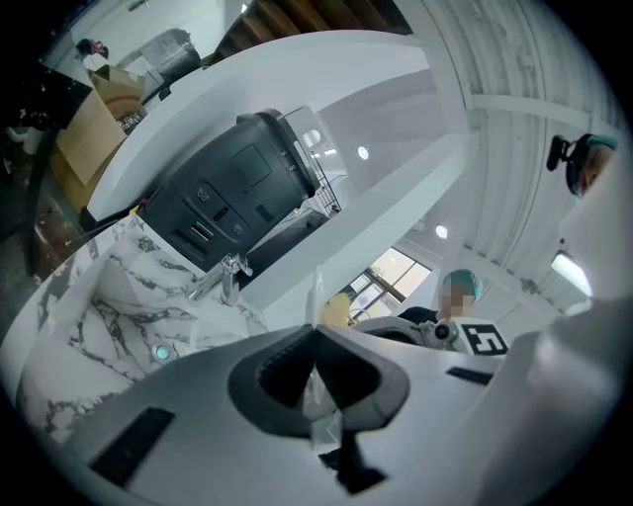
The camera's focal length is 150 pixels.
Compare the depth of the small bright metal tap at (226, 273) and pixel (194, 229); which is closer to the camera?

small bright metal tap at (226, 273)

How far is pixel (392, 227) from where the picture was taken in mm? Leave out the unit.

632

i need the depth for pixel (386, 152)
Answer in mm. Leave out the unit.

3713

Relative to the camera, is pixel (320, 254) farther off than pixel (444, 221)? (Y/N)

N

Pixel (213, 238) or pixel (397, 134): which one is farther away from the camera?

pixel (397, 134)

